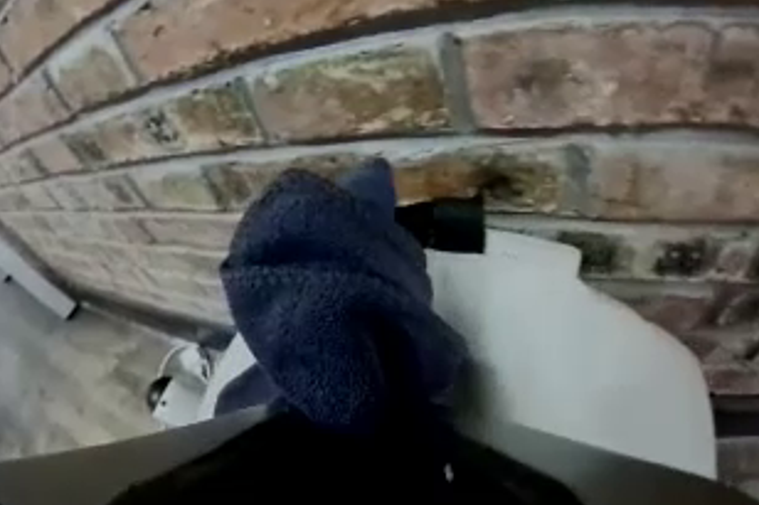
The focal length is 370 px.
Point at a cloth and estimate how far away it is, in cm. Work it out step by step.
Location: (331, 286)
Edge pixels: (227, 294), (429, 298)
Size in the image = √((429 − 227)² + (298 − 294)²) = 202 px
Physical size ≈ 5.9 cm
Distance from the camera = focal length × physical size / size in the image = 370 × 5.9 / 202 = 10.8 cm
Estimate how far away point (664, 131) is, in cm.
13.3
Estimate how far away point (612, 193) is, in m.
0.167
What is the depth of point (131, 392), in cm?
63.4
